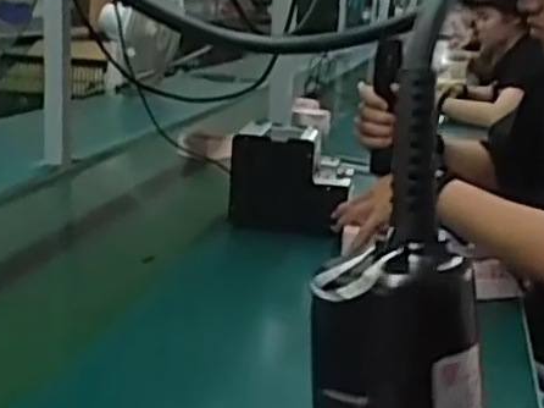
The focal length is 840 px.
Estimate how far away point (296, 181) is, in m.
1.239
